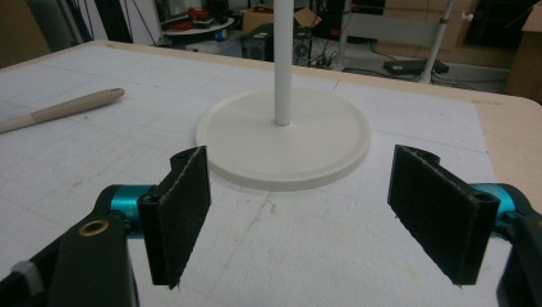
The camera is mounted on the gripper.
Operator: Determine whether the spot at x=509, y=46 is positioned at a distance of less than 500 cm from the camera.
Robot: Yes.
Operator: Estimate depth: the spot at x=449, y=54.
Robot: 228.6 cm.
Operator: What's the as-the-crow-flies distance from the spot at x=449, y=54 to the spot at x=367, y=189?
Robot: 259.7 cm.
Operator: What depth does the camera see the spot at x=257, y=242 at?
Robot: 22.1 cm.
Operator: Tell me the distance between the camera and the spot at x=488, y=104.
Robot: 39.6 cm.
Operator: I want to know how far the spot at x=440, y=259 is from the camera.
Robot: 7.8 cm.
